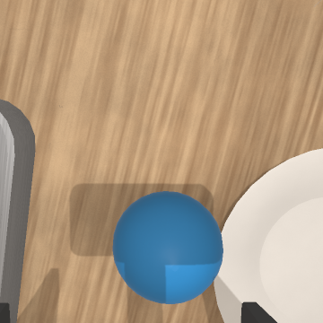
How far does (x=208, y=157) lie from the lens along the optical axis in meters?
0.270

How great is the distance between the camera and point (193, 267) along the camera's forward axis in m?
0.202

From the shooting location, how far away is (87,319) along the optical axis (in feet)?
0.897

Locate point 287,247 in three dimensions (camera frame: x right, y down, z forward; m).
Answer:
(0.096, 0.066, 0.281)

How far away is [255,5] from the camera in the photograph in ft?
0.859

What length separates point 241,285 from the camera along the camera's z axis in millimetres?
272

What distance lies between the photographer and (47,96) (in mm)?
251

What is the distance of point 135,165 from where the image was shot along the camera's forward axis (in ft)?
0.868

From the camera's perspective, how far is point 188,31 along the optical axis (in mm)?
258

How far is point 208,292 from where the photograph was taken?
28.2cm
